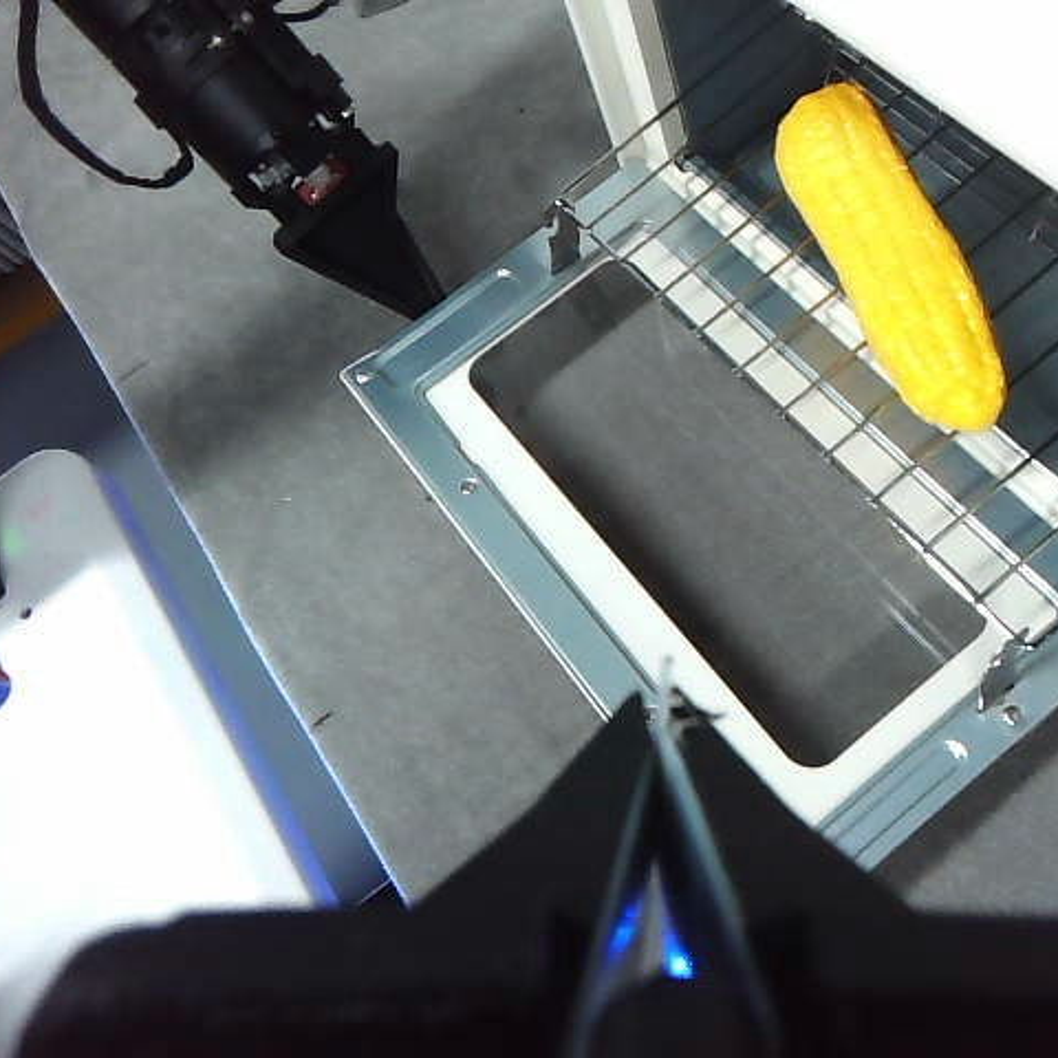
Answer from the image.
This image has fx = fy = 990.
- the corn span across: 0.04 m
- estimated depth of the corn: 0.34 m
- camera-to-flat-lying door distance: 0.43 m
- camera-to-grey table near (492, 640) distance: 0.42 m
